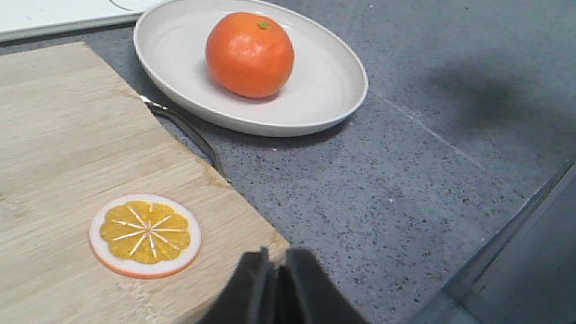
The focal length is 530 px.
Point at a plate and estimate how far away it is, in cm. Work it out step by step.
Location: (326, 87)
Endpoints: (135, 27), (361, 103)
Apparent size = √((361 - 135)² + (103 - 27)²) = 238 px
Real size ≈ 19.3 cm
Depth = focal length · real size / apparent size = 530 · 19.3 / 238 = 43.0 cm
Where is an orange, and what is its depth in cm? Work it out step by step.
Location: (249, 50)
Endpoints: (208, 41), (291, 68)
Apparent size = √((291 - 208)² + (68 - 41)²) = 87 px
Real size ≈ 6.9 cm
Depth = focal length · real size / apparent size = 530 · 6.9 / 87 = 42.0 cm
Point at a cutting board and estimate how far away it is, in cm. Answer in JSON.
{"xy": [39, 136], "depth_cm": 32.7}
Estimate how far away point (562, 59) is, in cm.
66.8
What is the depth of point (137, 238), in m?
0.28
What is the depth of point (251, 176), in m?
0.37
